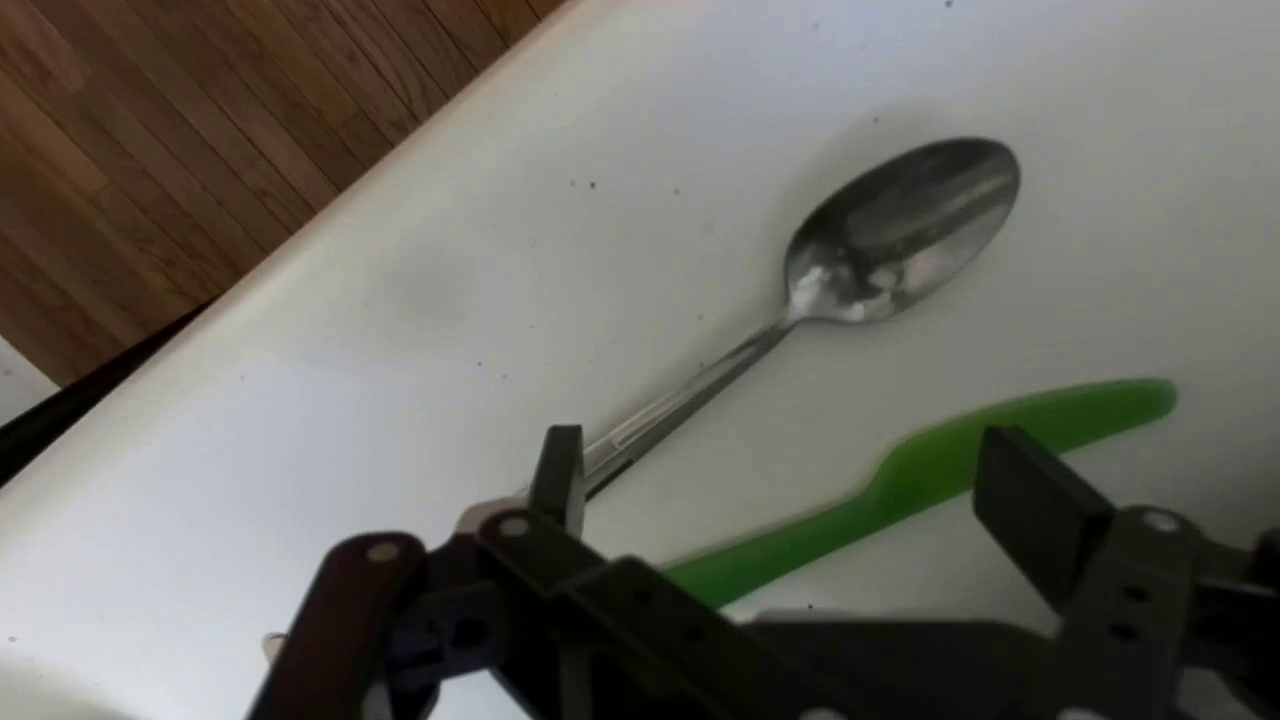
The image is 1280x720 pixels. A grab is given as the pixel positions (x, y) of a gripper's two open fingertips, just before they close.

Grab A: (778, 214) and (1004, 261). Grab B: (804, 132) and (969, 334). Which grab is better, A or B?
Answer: B

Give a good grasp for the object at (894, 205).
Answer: [[820, 150], [957, 318]]

